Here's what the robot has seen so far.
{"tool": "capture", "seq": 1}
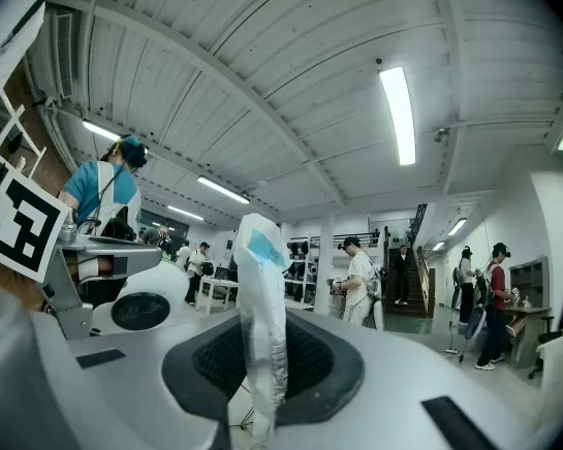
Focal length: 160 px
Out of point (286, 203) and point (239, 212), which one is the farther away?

Point (239, 212)

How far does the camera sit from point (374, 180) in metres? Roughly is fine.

About 2.6 m

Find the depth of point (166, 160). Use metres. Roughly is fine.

About 2.3 m

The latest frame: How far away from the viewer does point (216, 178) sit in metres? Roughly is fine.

About 3.0 m

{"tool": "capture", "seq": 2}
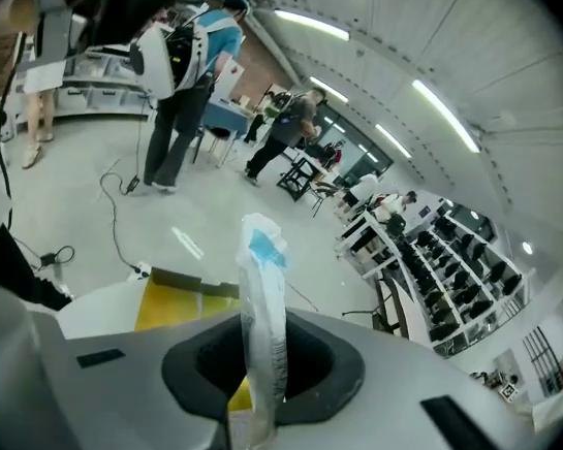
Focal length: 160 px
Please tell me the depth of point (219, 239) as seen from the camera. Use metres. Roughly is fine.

About 1.3 m

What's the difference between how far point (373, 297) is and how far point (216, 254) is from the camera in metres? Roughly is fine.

About 1.1 m

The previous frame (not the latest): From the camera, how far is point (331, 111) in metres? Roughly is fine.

About 1.6 m

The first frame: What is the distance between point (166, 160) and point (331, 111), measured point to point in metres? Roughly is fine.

About 2.7 m

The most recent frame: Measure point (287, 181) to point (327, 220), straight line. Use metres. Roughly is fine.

About 1.2 m

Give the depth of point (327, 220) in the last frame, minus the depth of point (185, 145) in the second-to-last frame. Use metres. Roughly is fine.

1.2 m

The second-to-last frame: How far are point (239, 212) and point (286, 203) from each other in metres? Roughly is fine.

About 1.7 m

